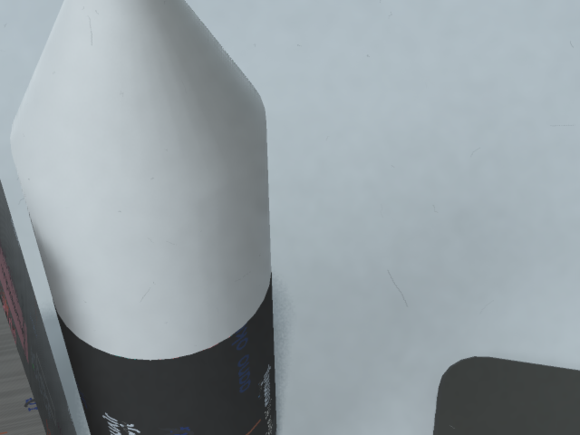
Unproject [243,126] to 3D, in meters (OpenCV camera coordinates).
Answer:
(-0.015, -0.030, 0.328)

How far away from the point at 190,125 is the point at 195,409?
135 millimetres

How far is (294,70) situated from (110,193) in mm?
448

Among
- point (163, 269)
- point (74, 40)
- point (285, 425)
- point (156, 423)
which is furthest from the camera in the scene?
point (285, 425)

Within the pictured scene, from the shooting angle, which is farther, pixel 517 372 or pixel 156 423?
pixel 517 372

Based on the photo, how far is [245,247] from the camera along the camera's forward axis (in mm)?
352

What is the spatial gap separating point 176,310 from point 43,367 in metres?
0.10

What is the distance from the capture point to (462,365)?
1.778 feet

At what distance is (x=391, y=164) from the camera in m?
0.67

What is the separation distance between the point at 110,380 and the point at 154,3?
0.16m

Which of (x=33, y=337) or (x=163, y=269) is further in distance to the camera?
(x=33, y=337)

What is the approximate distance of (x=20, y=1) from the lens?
81.0 cm

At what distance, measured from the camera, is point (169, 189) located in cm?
31.3

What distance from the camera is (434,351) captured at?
1.841ft

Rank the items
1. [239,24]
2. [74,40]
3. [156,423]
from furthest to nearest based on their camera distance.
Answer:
[239,24], [156,423], [74,40]

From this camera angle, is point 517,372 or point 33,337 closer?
point 33,337

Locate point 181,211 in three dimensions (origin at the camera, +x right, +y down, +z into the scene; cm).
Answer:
(-3.5, -0.2, 31.8)

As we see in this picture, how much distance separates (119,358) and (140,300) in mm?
38

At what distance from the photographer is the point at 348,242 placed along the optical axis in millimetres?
620

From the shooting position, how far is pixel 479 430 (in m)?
0.51

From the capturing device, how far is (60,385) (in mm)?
474

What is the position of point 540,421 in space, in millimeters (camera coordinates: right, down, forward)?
(130, 106, 517)

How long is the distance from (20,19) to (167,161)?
532 mm
